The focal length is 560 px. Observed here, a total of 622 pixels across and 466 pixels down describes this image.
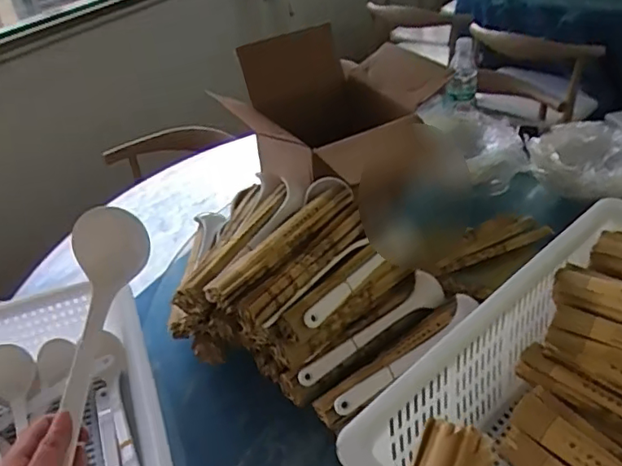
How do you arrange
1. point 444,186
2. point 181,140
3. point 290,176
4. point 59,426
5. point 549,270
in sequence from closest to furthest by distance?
1. point 59,426
2. point 549,270
3. point 290,176
4. point 444,186
5. point 181,140

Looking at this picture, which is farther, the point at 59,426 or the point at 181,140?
the point at 181,140

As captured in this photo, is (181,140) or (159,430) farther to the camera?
(181,140)

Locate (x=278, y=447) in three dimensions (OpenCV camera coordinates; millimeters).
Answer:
(-41, 272, 712)

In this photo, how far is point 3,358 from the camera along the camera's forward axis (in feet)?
2.55

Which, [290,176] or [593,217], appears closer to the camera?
[593,217]

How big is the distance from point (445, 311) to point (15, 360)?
603 millimetres

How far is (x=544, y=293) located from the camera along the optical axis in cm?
67.2

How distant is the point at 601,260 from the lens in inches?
27.13

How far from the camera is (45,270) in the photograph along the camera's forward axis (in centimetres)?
111.2

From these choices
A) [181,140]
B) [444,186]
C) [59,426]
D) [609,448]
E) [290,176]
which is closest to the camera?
[59,426]

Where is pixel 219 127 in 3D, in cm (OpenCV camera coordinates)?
(-26.5, -30.5, 162.6)

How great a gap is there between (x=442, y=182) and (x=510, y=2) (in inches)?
64.28

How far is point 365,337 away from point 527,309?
8.49 inches

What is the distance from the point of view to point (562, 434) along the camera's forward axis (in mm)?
594

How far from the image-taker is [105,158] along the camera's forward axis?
1625mm

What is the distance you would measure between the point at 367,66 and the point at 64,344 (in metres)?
0.74

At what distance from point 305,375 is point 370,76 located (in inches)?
25.66

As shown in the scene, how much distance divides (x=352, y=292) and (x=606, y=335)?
12.28 inches

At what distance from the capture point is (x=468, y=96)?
1277mm

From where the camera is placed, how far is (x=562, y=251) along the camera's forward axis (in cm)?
68.5

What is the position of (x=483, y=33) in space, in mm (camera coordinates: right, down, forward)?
(709, -819, 2312)

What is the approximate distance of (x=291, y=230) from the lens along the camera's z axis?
0.76 metres
